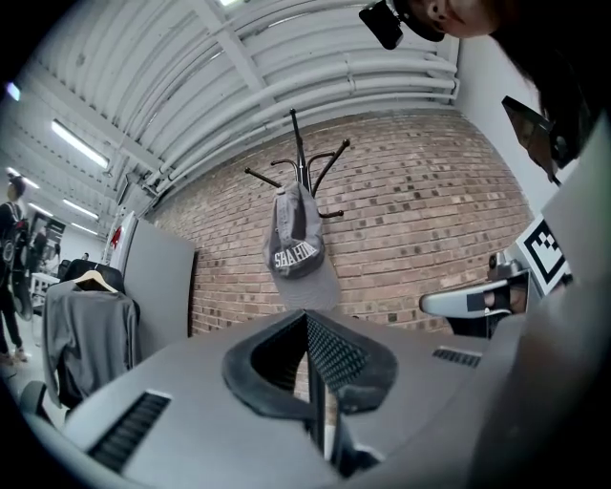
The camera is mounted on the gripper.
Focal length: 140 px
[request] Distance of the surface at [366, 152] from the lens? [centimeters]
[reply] 86.6 centimeters.
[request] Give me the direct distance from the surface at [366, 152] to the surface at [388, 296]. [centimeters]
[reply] 92.5 centimeters.
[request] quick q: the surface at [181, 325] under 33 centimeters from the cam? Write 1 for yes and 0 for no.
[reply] 0
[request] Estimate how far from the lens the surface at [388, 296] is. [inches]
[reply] 22.8 inches.
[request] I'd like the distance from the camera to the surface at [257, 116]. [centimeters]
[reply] 102.0 centimeters.
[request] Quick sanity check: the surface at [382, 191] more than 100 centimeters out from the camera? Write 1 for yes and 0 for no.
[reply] 0
